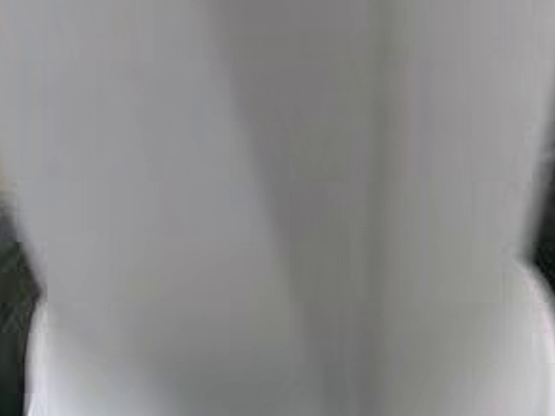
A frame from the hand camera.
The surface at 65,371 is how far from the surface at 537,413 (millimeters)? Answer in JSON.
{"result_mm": 40}

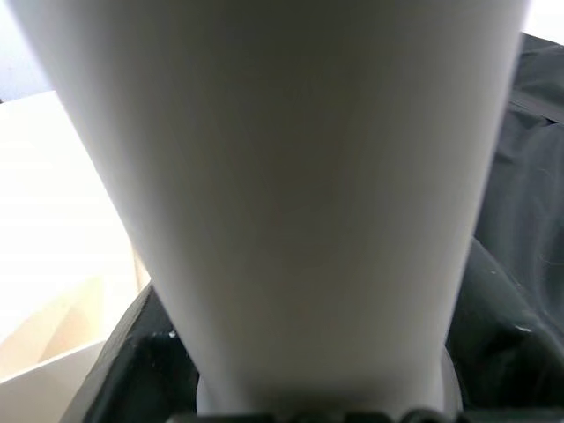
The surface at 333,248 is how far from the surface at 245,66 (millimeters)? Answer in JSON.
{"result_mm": 28}

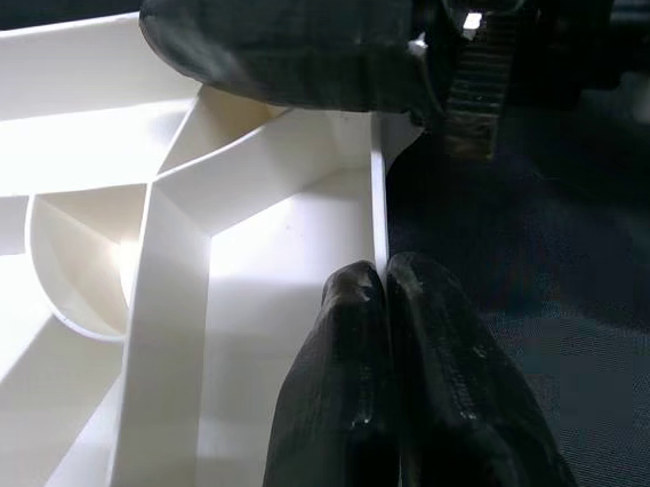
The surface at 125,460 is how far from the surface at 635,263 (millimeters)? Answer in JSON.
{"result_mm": 155}

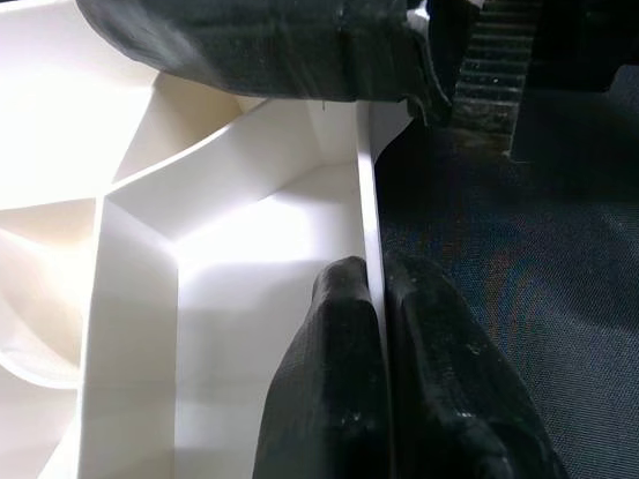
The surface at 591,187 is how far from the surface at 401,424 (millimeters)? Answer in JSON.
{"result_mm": 124}

